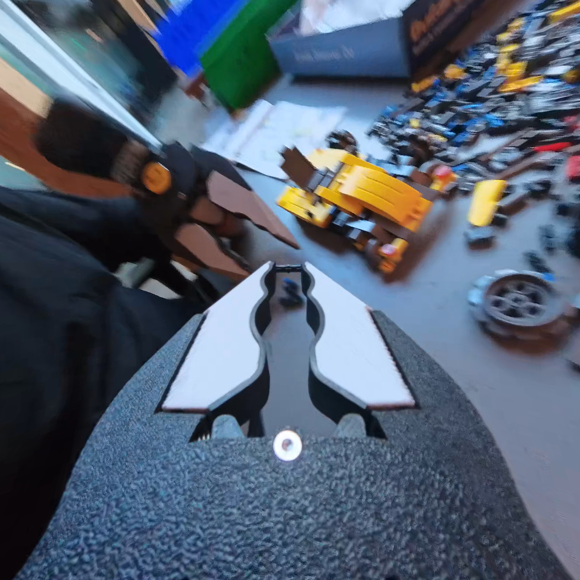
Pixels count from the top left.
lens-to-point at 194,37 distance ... 69cm
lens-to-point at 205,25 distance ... 68cm
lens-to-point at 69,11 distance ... 416cm
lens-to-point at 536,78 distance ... 18cm
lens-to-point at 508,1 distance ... 25cm
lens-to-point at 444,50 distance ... 27cm
